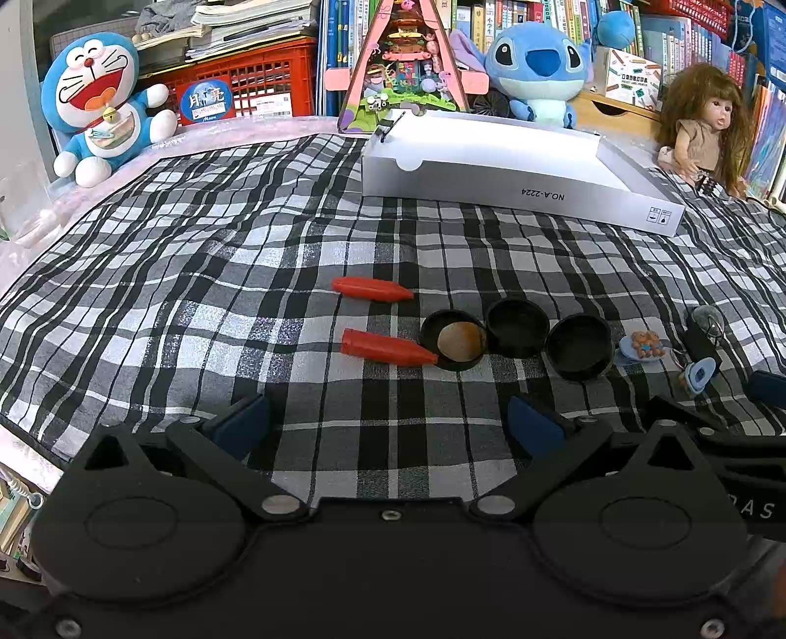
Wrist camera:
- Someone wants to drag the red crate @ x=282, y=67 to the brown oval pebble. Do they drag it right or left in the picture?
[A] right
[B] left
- A
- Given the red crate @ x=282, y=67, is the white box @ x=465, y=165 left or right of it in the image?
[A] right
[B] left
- A
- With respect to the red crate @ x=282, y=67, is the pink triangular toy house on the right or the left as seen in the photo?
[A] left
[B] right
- B
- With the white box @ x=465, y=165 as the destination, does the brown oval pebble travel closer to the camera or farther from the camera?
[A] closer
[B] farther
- B
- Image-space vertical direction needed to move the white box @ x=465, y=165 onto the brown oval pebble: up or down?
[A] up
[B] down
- B
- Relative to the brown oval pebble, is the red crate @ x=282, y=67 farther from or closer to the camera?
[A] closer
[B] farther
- B
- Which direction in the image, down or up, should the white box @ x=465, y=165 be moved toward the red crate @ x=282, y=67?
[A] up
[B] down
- A
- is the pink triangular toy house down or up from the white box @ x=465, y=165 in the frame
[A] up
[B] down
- A
